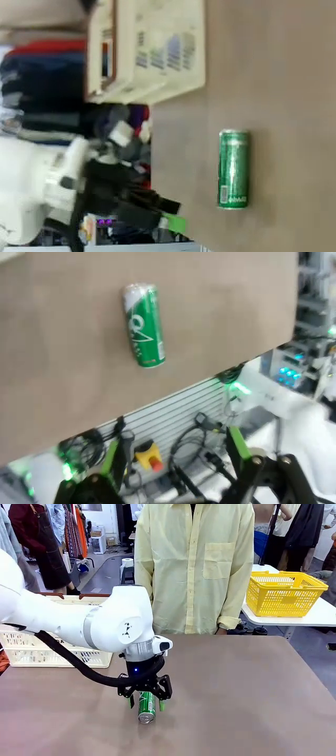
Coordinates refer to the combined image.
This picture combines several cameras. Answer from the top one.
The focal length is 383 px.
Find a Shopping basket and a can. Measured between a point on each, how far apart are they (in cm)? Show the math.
Shopping basket: at (150, 34), depth: about 73.1 cm
Can: at (234, 170), depth: about 60.5 cm
Difference in the image plane: about 29.8 cm
Depth difference = 73.1 - 60.5 = 12.6 cm
Straight-line distance = sqrt(difference in the image plane^2 + depth difference^2) = sqrt(29.8^2 + 12.6^2) = 32.4 cm
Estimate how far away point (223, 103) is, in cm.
71.4
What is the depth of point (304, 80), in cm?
47.9
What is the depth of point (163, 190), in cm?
101.0
